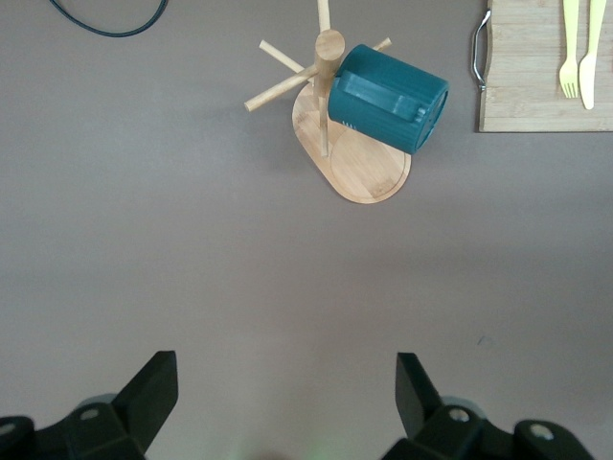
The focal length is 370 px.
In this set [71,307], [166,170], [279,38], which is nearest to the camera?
[279,38]

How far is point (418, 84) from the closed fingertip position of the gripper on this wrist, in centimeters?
27.9

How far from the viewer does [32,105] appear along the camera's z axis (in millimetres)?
589

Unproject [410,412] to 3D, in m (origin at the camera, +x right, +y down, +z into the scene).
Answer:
(0.035, 0.063, 0.130)

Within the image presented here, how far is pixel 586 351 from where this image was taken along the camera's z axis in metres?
0.657

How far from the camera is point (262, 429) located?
0.689 metres

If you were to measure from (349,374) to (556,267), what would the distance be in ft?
1.321

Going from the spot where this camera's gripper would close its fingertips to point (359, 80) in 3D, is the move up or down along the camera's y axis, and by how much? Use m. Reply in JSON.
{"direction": "up", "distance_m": 0.200}

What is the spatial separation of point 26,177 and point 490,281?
2.624ft

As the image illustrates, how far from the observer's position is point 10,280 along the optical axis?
25.18 inches

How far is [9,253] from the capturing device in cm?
63.1

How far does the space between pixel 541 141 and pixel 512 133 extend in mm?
49

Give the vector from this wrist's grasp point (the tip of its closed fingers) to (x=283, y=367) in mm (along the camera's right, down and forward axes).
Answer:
(-37, 177, 502)

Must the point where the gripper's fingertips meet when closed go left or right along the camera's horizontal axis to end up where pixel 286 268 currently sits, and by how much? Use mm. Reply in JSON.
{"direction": "left", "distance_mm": 28}

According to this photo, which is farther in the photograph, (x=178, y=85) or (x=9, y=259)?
(x=9, y=259)

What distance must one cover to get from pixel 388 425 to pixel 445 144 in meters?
0.514

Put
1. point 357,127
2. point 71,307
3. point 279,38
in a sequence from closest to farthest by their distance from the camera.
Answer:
point 357,127 → point 279,38 → point 71,307

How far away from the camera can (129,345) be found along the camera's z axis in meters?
0.660

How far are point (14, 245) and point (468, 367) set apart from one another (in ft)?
2.693

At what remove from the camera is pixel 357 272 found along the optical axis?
634mm

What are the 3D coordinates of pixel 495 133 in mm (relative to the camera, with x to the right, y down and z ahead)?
(298, -161, 591)

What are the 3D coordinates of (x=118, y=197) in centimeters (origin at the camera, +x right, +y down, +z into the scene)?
(-31.8, -6.0, 61.4)

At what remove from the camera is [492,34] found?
55.0 cm

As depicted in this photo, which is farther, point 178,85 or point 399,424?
point 399,424

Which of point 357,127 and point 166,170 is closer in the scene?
point 357,127

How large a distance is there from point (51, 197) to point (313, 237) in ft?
1.454

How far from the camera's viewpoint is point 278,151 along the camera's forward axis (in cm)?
60.0
